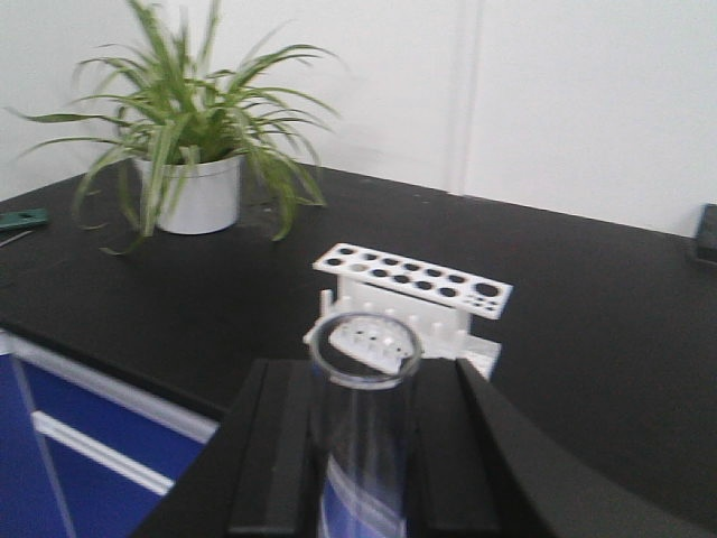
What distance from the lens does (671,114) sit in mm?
937

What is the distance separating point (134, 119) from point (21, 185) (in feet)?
0.901

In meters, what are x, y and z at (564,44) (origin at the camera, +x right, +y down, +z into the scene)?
(0.356, -0.356, 0.966)

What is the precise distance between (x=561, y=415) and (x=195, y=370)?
0.402 m

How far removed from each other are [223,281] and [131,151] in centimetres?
28.1

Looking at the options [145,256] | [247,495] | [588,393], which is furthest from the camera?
[145,256]

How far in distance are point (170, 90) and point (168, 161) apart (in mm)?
126

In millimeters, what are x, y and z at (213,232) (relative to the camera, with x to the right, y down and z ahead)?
(-248, -31, 952)

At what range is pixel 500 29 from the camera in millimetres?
1001

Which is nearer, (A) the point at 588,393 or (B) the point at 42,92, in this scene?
(A) the point at 588,393

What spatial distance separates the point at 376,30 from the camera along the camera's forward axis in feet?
3.612

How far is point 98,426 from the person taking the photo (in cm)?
78.9

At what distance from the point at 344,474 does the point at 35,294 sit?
2.625 feet

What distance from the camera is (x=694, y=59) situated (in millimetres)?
892

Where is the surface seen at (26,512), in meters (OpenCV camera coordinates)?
(-0.583, 0.462, 0.980)

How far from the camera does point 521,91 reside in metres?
1.028

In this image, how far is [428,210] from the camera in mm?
1075

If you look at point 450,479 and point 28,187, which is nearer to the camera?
point 450,479

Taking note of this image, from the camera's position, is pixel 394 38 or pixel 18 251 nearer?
pixel 18 251

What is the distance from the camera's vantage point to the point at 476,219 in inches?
41.10

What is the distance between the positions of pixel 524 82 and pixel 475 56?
4.06 inches

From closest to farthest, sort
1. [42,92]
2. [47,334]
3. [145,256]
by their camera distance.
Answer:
[47,334] → [145,256] → [42,92]

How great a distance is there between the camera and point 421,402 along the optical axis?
9.9 centimetres
